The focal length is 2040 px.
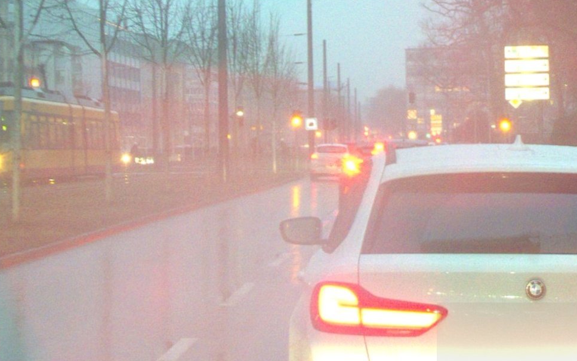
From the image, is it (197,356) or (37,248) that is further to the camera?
(37,248)

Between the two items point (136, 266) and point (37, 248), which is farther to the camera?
point (37, 248)

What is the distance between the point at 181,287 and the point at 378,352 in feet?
2.40

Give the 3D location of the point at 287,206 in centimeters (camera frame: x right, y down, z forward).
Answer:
(0, 9, 717)

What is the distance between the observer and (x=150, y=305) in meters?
7.15

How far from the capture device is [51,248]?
26.2 m

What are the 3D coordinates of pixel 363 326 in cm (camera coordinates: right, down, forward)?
(26, 51, 715)

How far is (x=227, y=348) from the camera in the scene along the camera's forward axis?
7.09 m

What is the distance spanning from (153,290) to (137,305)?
0.09 m

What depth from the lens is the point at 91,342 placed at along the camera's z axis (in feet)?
23.1

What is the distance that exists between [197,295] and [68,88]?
33.0 ft

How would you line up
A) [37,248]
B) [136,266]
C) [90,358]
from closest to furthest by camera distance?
[136,266] < [90,358] < [37,248]

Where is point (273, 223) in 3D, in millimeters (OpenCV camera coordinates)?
(-53, 151, 7197)

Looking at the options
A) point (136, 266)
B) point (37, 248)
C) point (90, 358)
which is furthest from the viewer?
point (37, 248)

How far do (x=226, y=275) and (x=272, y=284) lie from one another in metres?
0.16

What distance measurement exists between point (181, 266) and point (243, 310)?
0.89 ft

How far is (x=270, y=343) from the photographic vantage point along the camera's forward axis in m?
7.08

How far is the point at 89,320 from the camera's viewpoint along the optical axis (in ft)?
23.0

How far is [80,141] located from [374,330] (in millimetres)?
10248

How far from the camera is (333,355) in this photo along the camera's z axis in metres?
7.17

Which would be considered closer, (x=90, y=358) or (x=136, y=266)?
(x=136, y=266)

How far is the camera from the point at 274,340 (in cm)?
710

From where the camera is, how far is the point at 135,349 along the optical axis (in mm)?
7115
